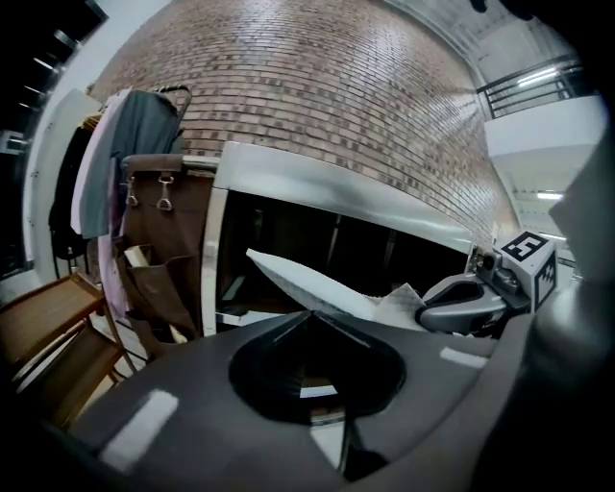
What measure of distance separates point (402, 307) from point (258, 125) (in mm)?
921

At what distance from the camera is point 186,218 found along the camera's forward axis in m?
0.22

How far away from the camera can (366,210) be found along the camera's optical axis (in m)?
0.24

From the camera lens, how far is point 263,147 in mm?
199

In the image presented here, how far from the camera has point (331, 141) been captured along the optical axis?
0.69 m

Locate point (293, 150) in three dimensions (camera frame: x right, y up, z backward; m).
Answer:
(-0.076, 0.483, -0.672)

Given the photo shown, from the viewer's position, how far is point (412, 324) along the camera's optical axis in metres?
0.13

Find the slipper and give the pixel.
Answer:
[299,285]

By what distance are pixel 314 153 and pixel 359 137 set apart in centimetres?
30.4

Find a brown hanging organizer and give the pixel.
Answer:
[164, 241]

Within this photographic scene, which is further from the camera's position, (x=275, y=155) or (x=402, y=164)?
(x=402, y=164)

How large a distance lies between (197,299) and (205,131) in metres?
0.86

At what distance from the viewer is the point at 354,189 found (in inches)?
9.21

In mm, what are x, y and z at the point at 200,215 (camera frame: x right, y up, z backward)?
(-192, 50, -221)

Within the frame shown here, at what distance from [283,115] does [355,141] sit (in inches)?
16.59

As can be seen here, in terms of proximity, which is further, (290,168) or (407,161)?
(407,161)

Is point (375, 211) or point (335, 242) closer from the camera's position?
point (375, 211)

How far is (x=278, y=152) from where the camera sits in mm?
204

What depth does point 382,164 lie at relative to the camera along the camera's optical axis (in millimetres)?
762
